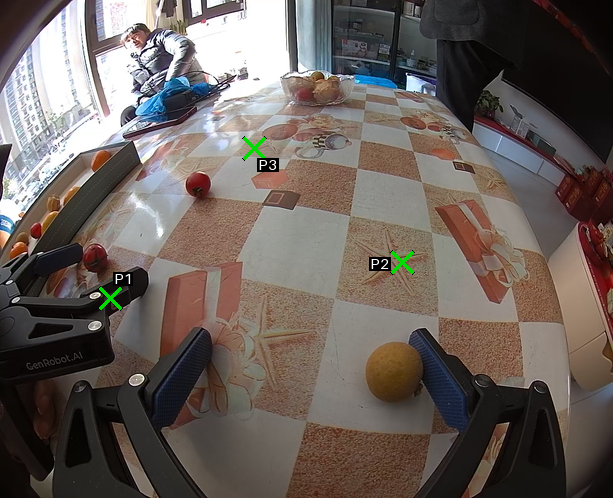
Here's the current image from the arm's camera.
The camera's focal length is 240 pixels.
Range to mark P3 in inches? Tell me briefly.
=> It's about 8.9 in away.
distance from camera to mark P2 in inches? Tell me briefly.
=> That's 5.5 in.
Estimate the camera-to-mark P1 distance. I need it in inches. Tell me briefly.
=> Close to 3.6 in.
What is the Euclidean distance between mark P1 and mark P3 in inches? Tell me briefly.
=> 7.8 in
